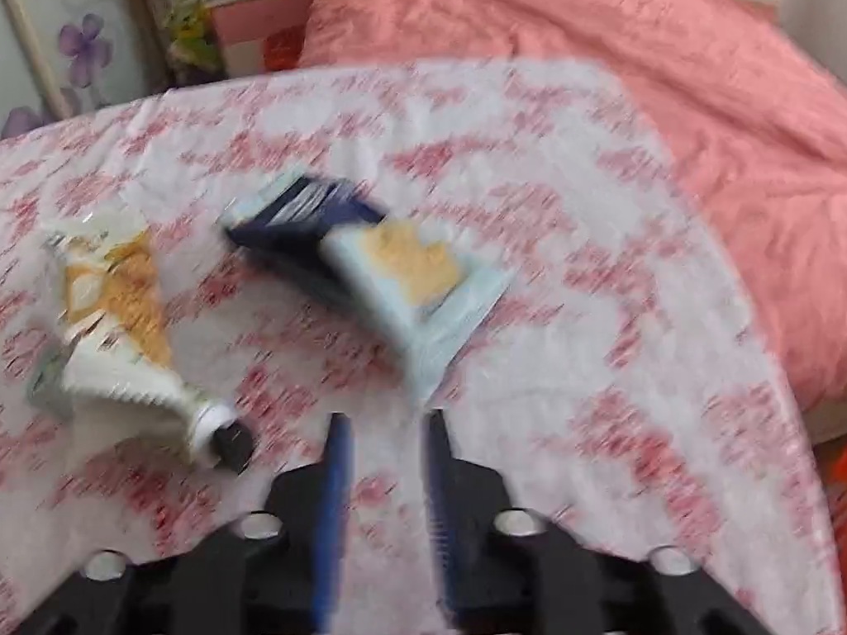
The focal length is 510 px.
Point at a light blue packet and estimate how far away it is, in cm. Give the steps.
Pixel: (420, 291)
Opposite edges: (322, 240), (467, 340)
Size in the image = √((467 - 322)² + (340 - 240)²) = 176 px
Physical size ≈ 6.2 cm
Depth = focal length · physical size / size in the image = 510 · 6.2 / 176 = 18.0 cm
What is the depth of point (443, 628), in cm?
12.1
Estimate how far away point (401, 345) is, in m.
0.170
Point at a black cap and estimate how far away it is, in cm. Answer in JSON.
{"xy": [231, 440], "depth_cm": 14.4}
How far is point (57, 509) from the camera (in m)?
0.148
